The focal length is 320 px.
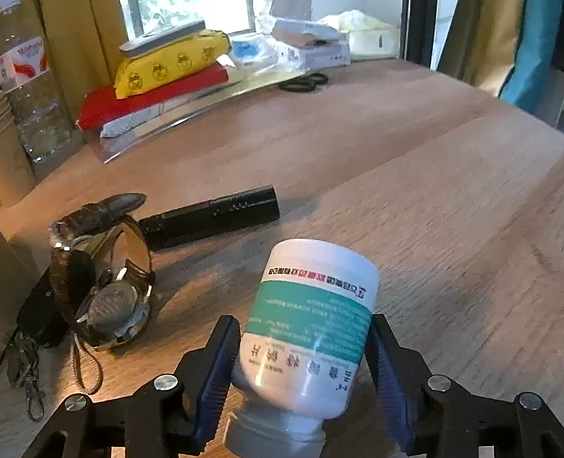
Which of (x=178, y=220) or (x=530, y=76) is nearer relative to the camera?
(x=178, y=220)

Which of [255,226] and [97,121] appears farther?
[97,121]

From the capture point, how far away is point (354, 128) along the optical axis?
0.871 ft

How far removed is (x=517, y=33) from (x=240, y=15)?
1805mm

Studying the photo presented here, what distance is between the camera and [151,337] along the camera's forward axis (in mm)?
146

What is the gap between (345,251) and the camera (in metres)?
0.10

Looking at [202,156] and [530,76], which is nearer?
[202,156]

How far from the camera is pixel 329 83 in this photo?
34.6 centimetres

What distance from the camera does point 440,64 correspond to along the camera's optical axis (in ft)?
2.60

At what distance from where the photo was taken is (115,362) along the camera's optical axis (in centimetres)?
13.6

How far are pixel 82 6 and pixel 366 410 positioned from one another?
47.8cm

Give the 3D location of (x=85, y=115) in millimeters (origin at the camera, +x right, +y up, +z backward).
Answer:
(-222, 128, -294)

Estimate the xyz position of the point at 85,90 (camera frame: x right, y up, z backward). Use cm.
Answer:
(-26.9, 18.8, -34.6)

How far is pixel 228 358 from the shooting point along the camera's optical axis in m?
0.10

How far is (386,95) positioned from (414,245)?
217 mm

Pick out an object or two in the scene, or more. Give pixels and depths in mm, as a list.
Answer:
- white pill bottle [306,345]: 91 mm

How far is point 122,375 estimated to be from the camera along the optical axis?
5.18 inches

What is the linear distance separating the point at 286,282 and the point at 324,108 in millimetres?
244
